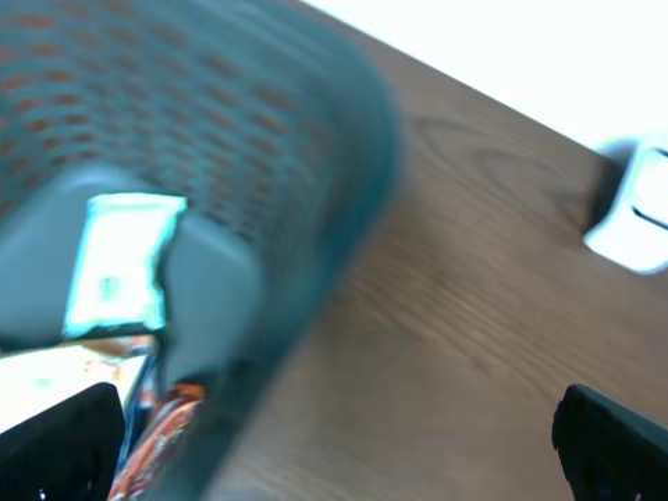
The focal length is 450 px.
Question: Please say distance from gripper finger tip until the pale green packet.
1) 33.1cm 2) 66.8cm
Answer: 1

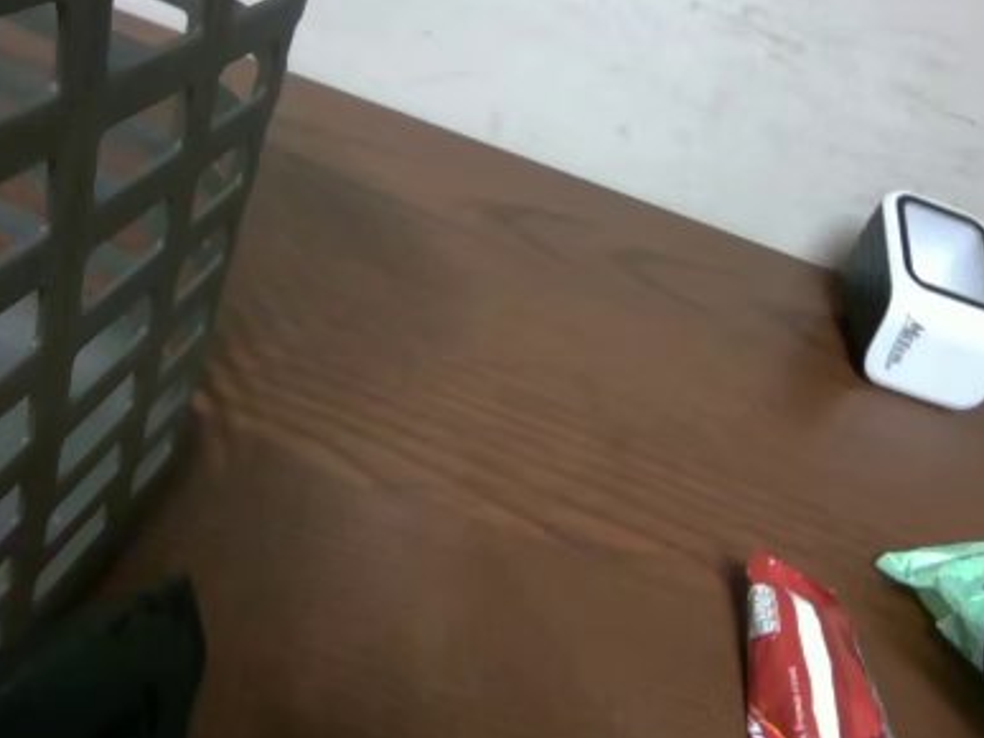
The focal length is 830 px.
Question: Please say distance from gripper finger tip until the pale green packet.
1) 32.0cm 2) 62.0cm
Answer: 1

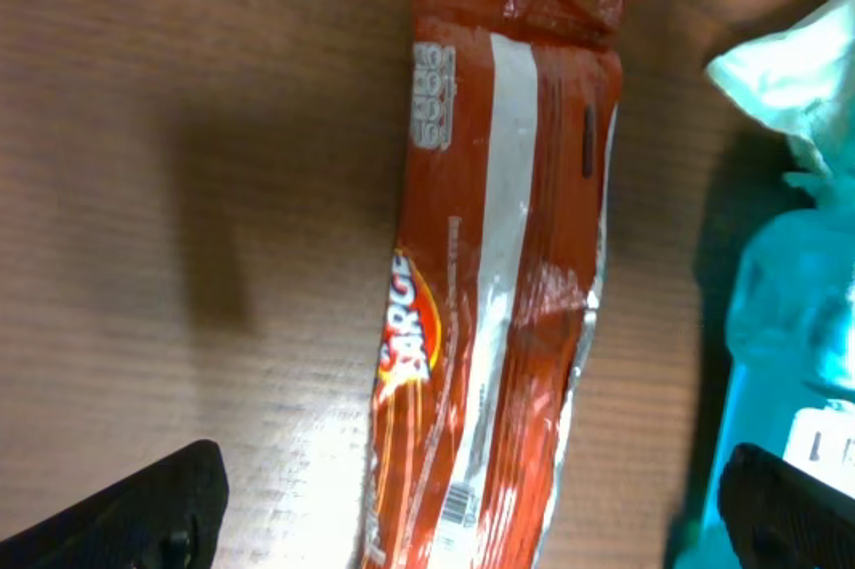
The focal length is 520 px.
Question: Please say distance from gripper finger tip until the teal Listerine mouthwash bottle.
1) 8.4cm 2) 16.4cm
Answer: 1

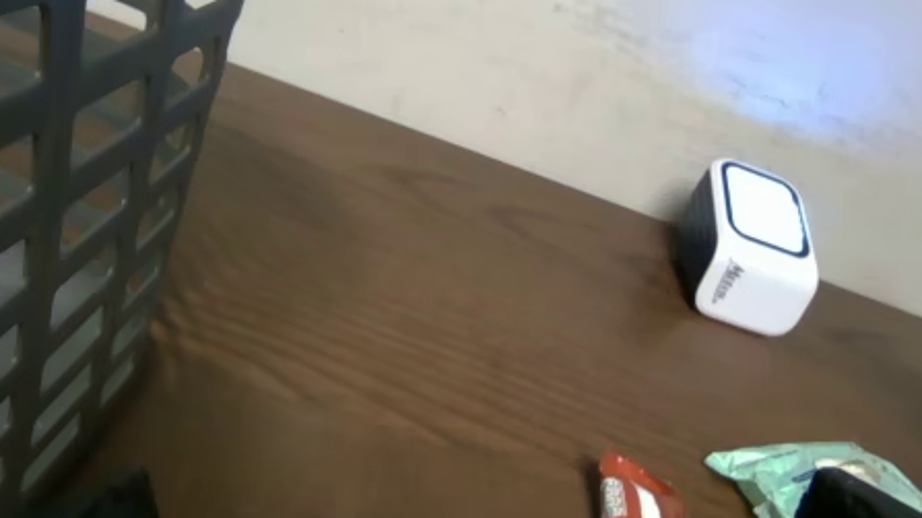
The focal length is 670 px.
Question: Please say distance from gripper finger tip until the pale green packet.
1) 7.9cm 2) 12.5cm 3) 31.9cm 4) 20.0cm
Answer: 3

